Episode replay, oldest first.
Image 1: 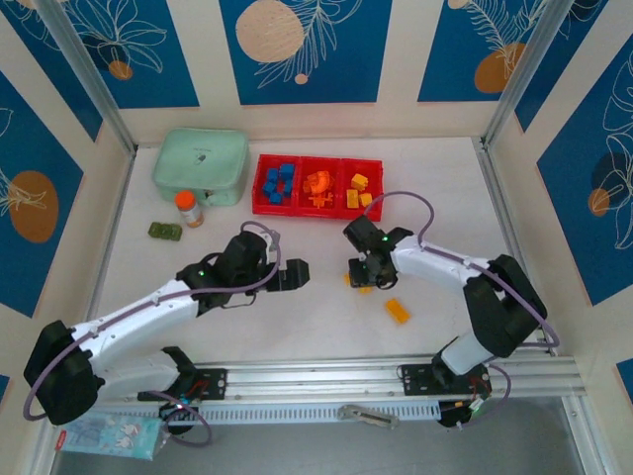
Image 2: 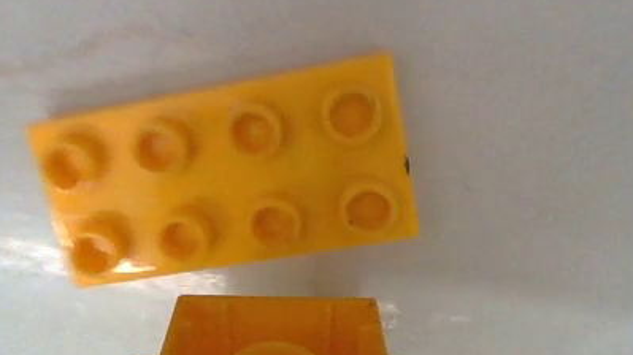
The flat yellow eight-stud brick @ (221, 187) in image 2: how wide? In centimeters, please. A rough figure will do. 3cm.
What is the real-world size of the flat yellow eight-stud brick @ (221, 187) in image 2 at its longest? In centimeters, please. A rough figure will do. 6cm.
